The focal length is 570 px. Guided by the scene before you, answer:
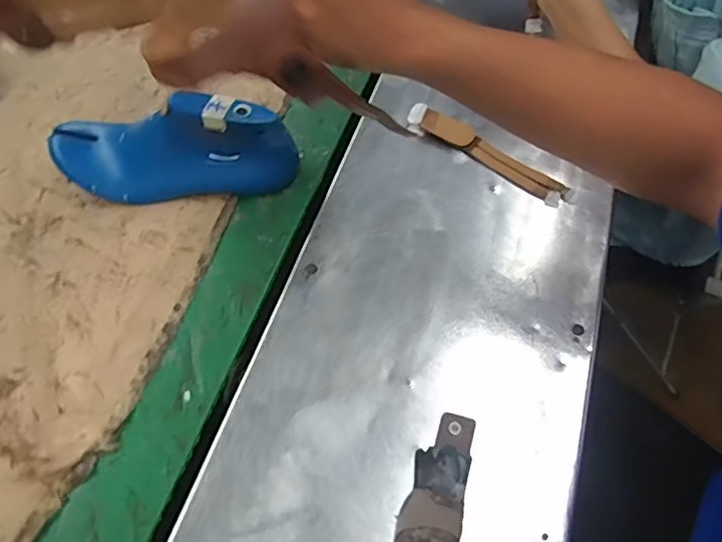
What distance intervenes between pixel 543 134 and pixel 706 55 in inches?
9.24

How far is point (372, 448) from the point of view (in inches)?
18.76

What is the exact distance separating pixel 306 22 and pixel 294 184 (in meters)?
0.29

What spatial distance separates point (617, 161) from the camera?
36.5 centimetres

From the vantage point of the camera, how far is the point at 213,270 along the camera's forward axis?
57.8cm

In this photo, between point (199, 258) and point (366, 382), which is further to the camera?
point (199, 258)

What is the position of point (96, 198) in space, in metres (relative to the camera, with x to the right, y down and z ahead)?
(-0.281, -0.081, 0.645)

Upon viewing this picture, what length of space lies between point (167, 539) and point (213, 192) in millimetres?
328

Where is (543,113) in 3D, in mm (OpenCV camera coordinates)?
(123, -106, 364)

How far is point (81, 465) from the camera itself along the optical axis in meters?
0.50

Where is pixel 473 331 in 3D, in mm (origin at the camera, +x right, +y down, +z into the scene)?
(104, 54, 509)

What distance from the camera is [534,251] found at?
1.754 ft

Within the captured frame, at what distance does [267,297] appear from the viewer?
555 millimetres

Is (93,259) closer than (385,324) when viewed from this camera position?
No

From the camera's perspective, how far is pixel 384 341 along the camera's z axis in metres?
0.52

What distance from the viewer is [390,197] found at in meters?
0.60

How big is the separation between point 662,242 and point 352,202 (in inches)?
17.01

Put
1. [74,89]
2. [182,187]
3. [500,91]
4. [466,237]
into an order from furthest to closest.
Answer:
[74,89], [182,187], [466,237], [500,91]

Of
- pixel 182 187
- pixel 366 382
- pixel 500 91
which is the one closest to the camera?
pixel 500 91

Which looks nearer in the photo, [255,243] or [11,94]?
[255,243]

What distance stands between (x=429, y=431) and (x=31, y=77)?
677mm

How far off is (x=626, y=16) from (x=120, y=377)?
2.355 feet

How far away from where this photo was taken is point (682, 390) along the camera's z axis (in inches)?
43.25
